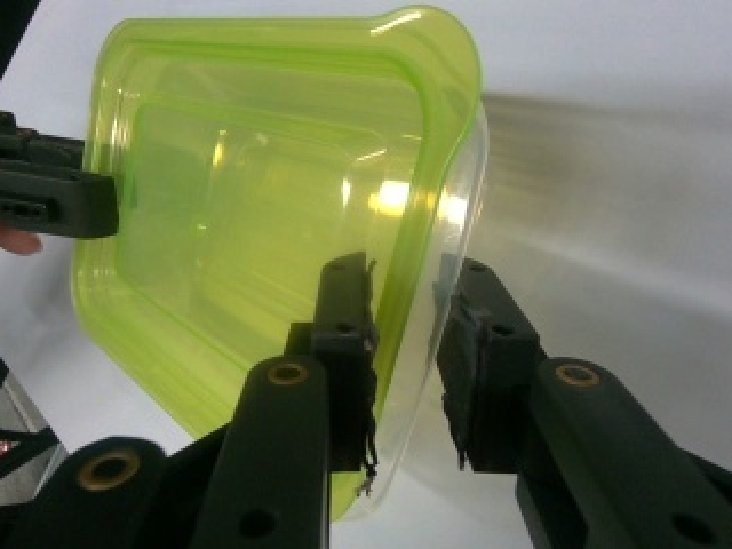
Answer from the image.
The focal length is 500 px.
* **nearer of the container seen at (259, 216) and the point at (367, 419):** point at (367, 419)
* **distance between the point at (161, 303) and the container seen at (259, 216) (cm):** 5
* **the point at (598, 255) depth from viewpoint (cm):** 13
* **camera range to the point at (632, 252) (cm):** 13
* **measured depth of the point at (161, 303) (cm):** 18
